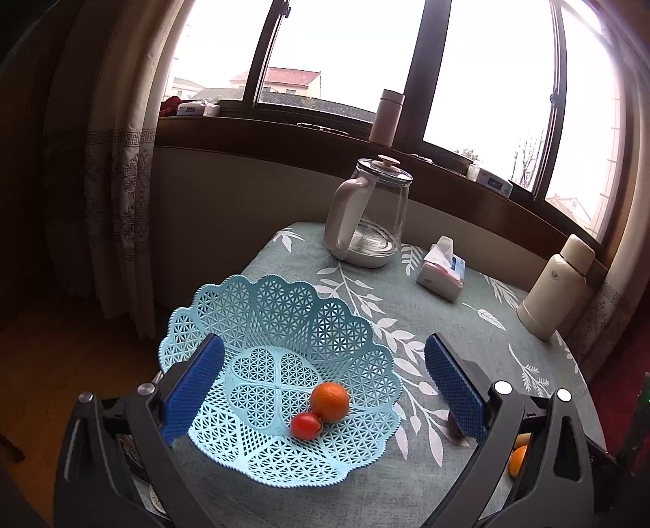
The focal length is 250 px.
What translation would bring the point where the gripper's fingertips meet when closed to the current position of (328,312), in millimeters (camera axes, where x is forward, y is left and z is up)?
(155, -7, -19)

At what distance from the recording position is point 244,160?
26.01 inches

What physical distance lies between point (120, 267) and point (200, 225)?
408 mm

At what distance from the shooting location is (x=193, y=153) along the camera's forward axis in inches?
26.46

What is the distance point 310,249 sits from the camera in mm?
477

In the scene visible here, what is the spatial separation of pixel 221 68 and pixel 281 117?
36.1 centimetres

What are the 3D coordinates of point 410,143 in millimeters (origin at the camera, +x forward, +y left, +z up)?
(691, -277, 391)

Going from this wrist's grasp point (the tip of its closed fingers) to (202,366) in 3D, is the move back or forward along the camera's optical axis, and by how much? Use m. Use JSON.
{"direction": "back", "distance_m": 0.042}

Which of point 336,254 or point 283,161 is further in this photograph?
point 283,161

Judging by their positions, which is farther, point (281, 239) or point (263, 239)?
point (263, 239)

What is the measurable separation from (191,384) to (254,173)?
69.1cm

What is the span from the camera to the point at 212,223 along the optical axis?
30.24 inches

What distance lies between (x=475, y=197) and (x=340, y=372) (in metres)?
0.61

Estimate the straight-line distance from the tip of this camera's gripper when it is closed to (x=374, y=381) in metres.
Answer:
0.14

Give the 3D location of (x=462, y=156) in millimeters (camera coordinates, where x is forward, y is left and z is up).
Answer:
(671, -457, 360)

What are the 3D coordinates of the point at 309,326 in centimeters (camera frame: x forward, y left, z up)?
(28.4, 1.5, -6.9)

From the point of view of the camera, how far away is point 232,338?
241 millimetres

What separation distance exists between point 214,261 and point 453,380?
87.3cm

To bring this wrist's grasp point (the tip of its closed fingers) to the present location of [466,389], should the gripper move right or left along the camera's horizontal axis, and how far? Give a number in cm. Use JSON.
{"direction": "right", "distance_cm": 5.3}

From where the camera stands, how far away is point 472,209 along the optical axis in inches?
23.89

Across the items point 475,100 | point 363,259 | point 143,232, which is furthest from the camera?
point 143,232

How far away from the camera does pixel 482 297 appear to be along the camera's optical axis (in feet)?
1.61

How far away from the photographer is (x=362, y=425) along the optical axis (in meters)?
0.20

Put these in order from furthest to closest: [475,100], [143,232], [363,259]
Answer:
[143,232], [475,100], [363,259]

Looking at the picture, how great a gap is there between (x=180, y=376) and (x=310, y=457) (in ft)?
0.49

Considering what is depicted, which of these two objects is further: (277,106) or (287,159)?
(277,106)

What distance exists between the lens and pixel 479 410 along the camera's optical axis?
6.2 centimetres
